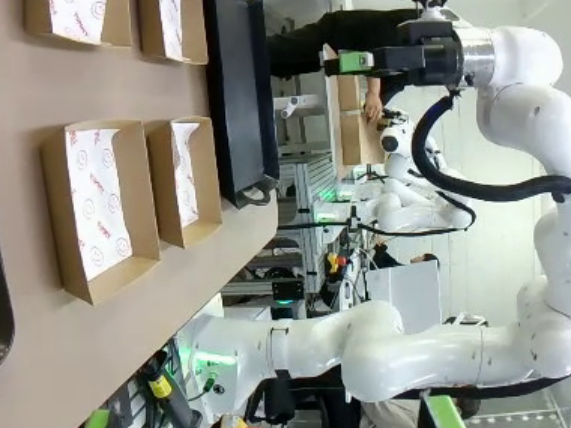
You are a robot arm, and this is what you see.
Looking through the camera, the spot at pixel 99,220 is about 48 cm away.
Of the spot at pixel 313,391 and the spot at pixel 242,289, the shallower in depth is the spot at pixel 242,289.
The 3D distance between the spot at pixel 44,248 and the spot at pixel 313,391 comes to 291 cm.
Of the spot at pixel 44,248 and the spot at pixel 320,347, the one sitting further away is the spot at pixel 320,347.
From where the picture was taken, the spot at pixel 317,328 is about 102 cm away.
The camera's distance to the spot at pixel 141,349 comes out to 56 cm.
